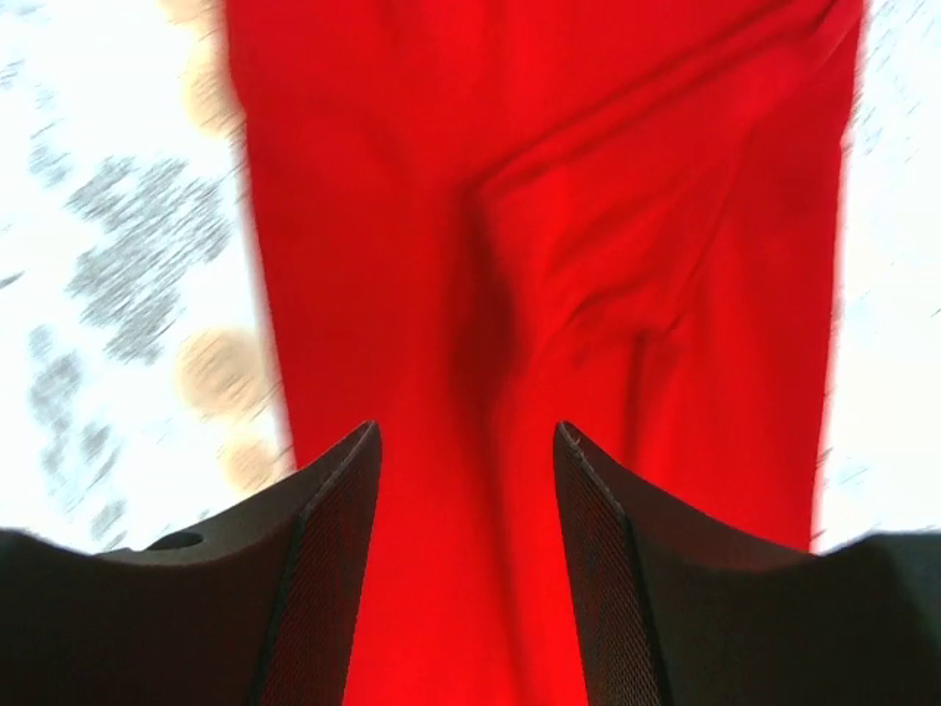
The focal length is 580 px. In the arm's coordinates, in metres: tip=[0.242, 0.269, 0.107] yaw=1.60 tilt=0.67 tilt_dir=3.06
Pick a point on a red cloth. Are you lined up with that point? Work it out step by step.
Red cloth: at (540, 212)
Spot straight below the gripper: (448, 363)
Offset right in the image: about 0.034 m
Offset up in the image: about 0.059 m
Image right, in the arm's axes = (cos(yaw), sin(yaw)) = (cos(1.60), sin(1.60)) = (-0.029, 1.000)
Image up, in the arm's axes = (-sin(yaw), cos(yaw)) = (-1.000, -0.029)
Move = offset right * image right + offset up * image up = 0.034 * (-0.029, 1.000) + 0.059 * (-1.000, -0.029) = (-0.060, 0.032) m
New position = tip + move = (0.242, 0.269) + (-0.060, 0.032) = (0.182, 0.301) m
Distance to move = sqrt((-0.060)^2 + 0.032^2) = 0.068 m
Lined up (within 0.02 m)? 0.068 >= 0.02, so no
